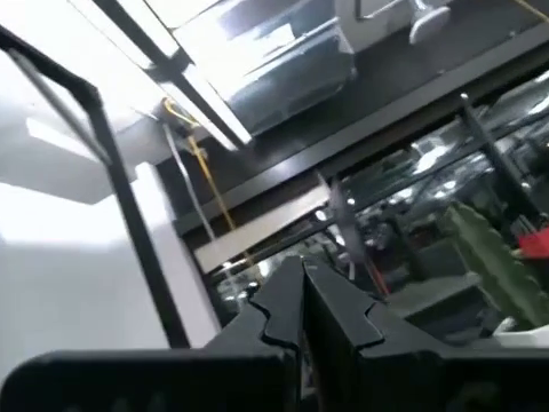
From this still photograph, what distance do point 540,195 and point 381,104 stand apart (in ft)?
5.543

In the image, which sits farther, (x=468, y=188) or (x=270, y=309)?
(x=468, y=188)

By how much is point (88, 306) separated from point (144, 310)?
1.607ft

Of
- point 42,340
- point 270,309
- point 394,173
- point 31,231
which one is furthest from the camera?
point 394,173

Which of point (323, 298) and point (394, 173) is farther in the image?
point (394, 173)

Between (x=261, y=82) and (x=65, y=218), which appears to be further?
(x=65, y=218)

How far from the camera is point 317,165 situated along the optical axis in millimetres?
4116

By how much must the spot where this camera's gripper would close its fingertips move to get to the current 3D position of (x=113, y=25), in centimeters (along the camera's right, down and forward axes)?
(-70.8, -80.3, 149.5)

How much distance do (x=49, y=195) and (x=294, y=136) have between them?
2555 mm

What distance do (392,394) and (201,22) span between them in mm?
2357

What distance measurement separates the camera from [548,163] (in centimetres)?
353.0

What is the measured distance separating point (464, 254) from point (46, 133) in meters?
3.231

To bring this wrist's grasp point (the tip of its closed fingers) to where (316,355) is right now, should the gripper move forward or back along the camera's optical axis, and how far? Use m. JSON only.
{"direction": "back", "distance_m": 0.024}

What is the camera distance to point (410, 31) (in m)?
3.911

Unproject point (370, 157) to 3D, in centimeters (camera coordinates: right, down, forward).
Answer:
(104.7, -53.2, 410.3)

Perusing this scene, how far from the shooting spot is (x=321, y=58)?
3114 millimetres

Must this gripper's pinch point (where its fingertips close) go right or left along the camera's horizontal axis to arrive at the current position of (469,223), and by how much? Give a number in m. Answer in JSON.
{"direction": "right", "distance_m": 0.324}

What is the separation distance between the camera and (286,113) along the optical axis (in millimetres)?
3805

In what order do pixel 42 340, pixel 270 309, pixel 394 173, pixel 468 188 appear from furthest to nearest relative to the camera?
pixel 394 173 → pixel 468 188 → pixel 42 340 → pixel 270 309

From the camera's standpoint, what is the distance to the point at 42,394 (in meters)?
0.035

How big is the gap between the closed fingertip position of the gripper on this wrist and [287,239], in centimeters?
404.1

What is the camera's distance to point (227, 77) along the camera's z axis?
2.724 metres

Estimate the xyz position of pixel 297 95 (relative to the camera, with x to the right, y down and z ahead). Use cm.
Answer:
(22.2, -104.3, 353.2)

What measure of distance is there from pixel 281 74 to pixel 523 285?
2732mm

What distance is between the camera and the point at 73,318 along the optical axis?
2.887 meters

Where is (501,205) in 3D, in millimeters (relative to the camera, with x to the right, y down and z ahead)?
(2213, -5, 3638)

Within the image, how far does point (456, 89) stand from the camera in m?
3.741
